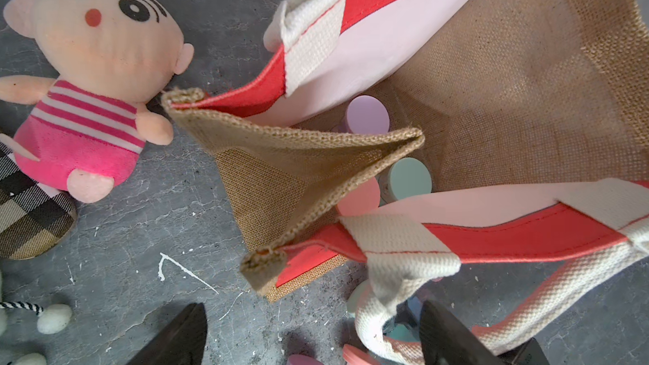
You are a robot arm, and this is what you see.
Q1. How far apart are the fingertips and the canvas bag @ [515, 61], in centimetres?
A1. 23.1 cm

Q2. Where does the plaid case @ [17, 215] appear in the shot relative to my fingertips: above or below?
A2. above

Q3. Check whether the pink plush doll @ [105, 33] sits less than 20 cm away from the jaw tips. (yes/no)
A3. no

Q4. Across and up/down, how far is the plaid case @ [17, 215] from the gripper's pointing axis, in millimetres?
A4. left by 244 mm, then down by 49 mm

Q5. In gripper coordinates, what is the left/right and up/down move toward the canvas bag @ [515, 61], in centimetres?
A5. right by 15.6 cm, then up by 5.9 cm

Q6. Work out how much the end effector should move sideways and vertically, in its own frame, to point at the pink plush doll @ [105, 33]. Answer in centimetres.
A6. left by 16.5 cm, then up by 7.8 cm

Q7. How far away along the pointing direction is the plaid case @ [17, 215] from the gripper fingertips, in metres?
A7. 0.122 m

